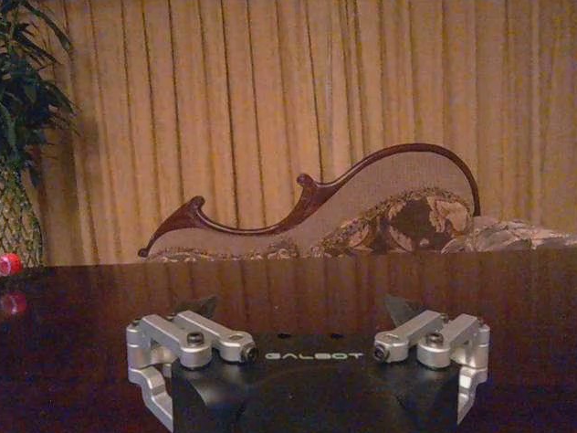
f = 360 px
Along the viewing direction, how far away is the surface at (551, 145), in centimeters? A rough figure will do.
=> Around 211 cm
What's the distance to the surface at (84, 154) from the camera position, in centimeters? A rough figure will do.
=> Around 244 cm
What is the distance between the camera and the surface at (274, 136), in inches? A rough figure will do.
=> Around 90 in
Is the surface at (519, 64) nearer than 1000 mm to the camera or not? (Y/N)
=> N
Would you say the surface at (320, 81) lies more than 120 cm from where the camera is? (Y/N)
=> Y
